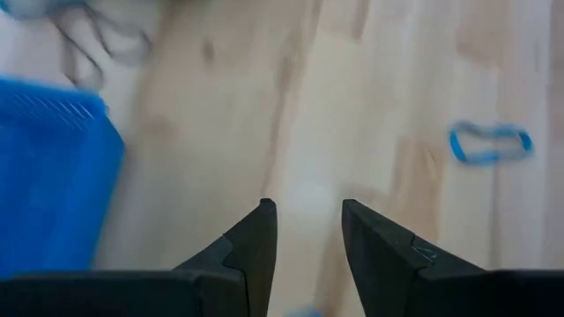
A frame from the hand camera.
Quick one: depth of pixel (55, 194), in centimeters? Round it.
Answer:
21
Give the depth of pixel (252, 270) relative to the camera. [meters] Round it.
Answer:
0.06
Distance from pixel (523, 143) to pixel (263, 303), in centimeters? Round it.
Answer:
28
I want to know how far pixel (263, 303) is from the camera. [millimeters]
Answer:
78
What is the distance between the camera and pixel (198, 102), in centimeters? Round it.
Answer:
23
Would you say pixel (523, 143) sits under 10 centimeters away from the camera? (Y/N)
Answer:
N
